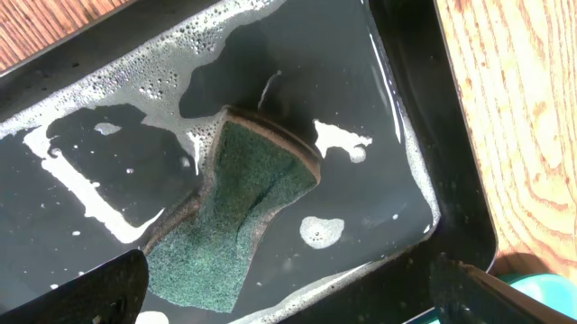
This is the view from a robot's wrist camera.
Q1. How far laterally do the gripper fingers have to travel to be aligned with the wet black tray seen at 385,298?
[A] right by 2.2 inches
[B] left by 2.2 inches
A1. [A]

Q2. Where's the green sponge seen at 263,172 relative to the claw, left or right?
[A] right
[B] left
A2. [B]

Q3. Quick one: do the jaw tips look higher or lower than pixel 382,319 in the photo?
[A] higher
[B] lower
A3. [A]

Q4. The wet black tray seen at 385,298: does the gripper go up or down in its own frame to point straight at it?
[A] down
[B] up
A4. [A]

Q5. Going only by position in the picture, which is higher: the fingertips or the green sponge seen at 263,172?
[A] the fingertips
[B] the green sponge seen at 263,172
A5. [B]

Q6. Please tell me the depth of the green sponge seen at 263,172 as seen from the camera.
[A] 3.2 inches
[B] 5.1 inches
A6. [B]

